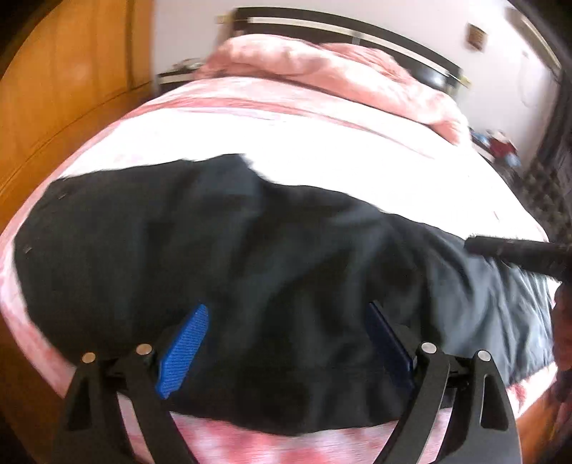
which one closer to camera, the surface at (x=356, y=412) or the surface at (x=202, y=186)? The surface at (x=356, y=412)
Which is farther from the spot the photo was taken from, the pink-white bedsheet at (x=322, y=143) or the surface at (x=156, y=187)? The pink-white bedsheet at (x=322, y=143)
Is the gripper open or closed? The gripper is open.
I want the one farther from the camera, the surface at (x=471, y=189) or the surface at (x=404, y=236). The surface at (x=471, y=189)
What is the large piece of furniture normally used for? Sleeping or resting
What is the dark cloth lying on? The dark cloth is lying on the bed, over a pink and white sheet.
